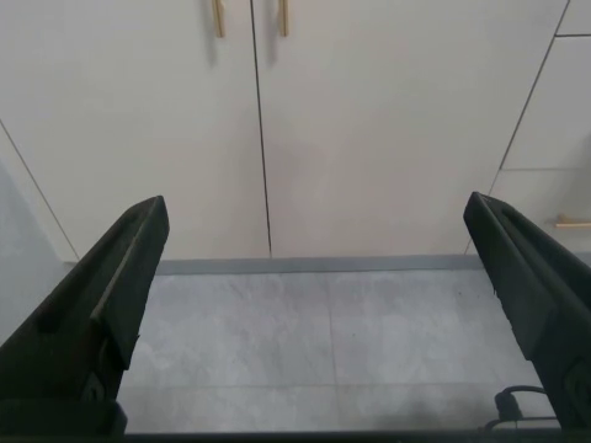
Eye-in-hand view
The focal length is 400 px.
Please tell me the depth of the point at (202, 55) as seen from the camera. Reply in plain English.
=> Seen from the camera, the point at (202, 55) lies at a depth of 554 millimetres.
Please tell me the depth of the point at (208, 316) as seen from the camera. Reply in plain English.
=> Seen from the camera, the point at (208, 316) lies at a depth of 897 millimetres.
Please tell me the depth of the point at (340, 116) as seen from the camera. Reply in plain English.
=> Seen from the camera, the point at (340, 116) lies at a depth of 630 millimetres.
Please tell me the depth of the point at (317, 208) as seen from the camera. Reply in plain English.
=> Seen from the camera, the point at (317, 208) lies at a depth of 769 millimetres.
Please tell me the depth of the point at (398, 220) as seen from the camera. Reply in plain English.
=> Seen from the camera, the point at (398, 220) lies at a depth of 804 millimetres.
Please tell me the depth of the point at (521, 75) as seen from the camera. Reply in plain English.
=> Seen from the camera, the point at (521, 75) lies at a depth of 594 millimetres.
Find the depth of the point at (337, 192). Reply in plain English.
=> Relative to the camera, the point at (337, 192) sits at a depth of 743 millimetres.
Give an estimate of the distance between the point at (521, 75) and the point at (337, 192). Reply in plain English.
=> As the crow flies, the point at (521, 75) to the point at (337, 192) is 340 millimetres.
